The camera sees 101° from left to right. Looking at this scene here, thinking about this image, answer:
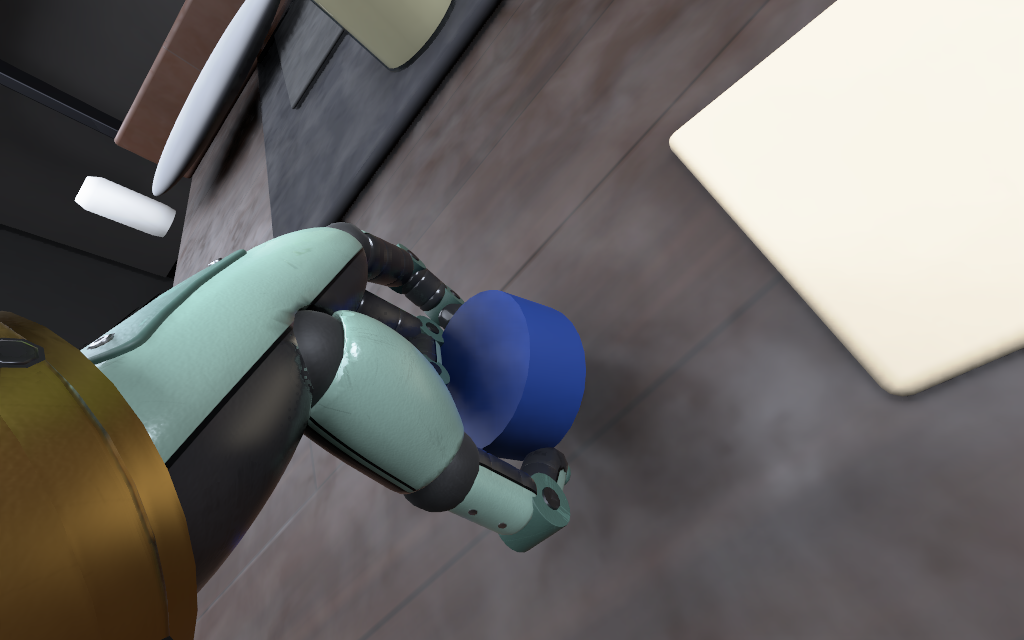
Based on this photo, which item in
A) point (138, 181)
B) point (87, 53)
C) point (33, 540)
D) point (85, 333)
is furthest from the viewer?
point (138, 181)

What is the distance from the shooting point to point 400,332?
13.7 centimetres

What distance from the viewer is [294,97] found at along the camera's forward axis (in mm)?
541

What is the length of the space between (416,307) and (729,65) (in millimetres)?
194

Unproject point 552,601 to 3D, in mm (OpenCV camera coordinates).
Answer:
(14, 97, 147)

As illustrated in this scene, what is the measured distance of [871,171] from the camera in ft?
0.395

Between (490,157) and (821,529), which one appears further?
(490,157)

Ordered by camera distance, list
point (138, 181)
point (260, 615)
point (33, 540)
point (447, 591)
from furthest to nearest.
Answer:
point (138, 181), point (260, 615), point (447, 591), point (33, 540)

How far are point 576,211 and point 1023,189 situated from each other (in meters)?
0.136

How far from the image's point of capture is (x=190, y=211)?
90.0 cm

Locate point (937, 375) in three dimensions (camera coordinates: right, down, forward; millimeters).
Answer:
(100, 13, 100)

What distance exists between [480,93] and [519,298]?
0.222 metres

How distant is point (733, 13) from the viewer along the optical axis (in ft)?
0.589

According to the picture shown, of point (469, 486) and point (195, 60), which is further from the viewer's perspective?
point (195, 60)

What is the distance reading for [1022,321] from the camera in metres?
0.093

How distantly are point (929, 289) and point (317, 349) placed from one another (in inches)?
5.50

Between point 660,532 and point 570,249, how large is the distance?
118 mm

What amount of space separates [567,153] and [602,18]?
8.6 centimetres

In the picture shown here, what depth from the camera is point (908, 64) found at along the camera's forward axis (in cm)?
12.3

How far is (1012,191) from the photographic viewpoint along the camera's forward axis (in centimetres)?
10.1

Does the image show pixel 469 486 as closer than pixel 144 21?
Yes

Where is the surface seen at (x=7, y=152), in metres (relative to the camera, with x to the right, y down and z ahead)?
(-2.026, -0.673, 1.706)

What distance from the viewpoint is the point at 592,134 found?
0.209m
